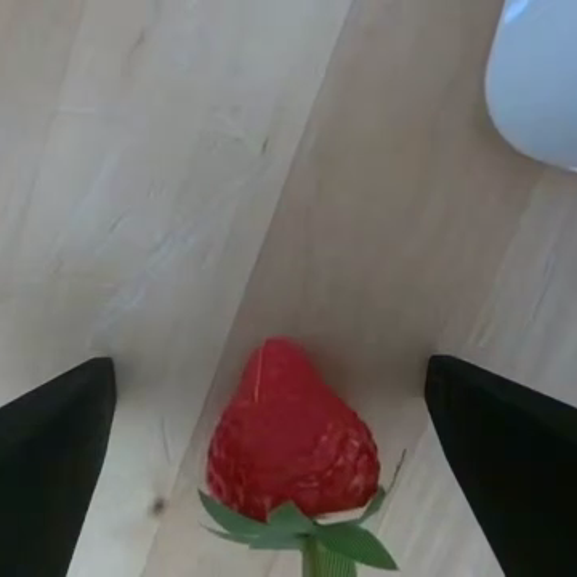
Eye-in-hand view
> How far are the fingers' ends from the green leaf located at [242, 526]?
3.1 cm
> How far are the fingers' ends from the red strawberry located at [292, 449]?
2.3 cm
